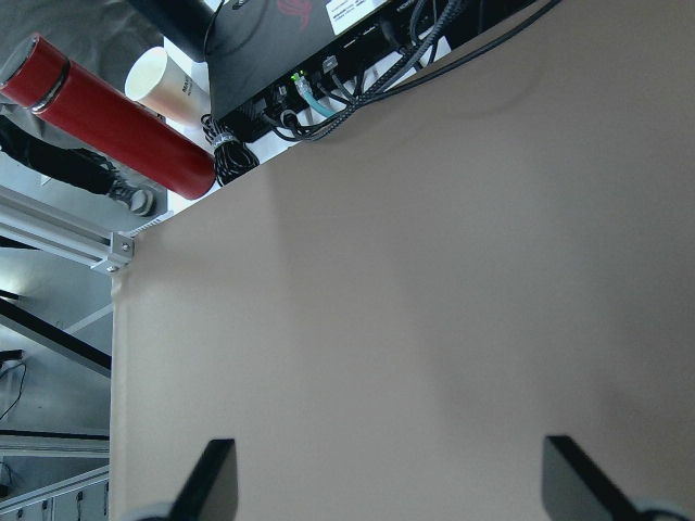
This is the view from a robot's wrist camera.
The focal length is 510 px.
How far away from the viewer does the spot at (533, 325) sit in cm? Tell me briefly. That's 29.6 cm.
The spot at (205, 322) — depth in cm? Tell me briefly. Close to 43.5 cm.
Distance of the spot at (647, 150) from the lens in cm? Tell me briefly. The camera is 29.2 cm from the spot at (647, 150).
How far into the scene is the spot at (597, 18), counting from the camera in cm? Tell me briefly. It's about 33.5 cm away.
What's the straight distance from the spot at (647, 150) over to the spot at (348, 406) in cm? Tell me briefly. About 24.3 cm, straight-line.
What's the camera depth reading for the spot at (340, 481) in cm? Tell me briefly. Roughly 32.8 cm from the viewpoint.
